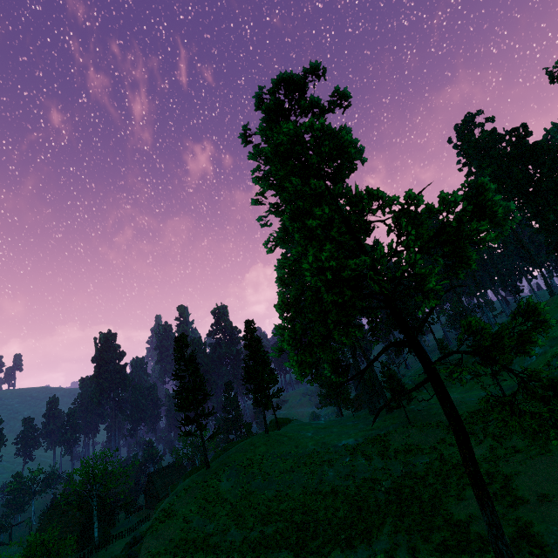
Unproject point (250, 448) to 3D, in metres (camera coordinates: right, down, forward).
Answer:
(-3.55, 21.27, 35.00)

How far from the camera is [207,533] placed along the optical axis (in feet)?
82.2

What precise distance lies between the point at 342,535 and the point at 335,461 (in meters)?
12.4

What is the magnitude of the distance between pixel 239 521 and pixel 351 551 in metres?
13.5

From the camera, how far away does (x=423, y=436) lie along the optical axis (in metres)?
29.2

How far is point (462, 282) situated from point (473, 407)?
192ft

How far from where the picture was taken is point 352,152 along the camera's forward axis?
32.1ft

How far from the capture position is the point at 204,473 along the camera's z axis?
32.4 m

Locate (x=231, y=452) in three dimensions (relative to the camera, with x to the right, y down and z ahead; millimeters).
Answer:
(-6004, 21976, 35250)

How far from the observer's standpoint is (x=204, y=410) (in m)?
37.1

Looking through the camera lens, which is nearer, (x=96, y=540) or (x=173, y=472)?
(x=96, y=540)

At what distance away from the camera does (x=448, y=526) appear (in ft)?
50.7

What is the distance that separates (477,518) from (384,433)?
1764cm

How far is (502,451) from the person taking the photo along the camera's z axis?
20125mm

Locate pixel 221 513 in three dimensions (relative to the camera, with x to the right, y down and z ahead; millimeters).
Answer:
(-5514, 22602, 26938)

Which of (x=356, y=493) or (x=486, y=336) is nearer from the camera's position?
(x=486, y=336)

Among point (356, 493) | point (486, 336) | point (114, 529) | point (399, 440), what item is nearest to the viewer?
point (486, 336)

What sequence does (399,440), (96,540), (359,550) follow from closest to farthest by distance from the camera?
1. (359,550)
2. (399,440)
3. (96,540)

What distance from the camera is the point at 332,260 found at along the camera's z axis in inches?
249

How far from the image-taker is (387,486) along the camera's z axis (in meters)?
23.7

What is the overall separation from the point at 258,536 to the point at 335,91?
3240 centimetres

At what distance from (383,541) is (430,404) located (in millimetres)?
24768

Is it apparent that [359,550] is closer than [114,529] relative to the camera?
Yes
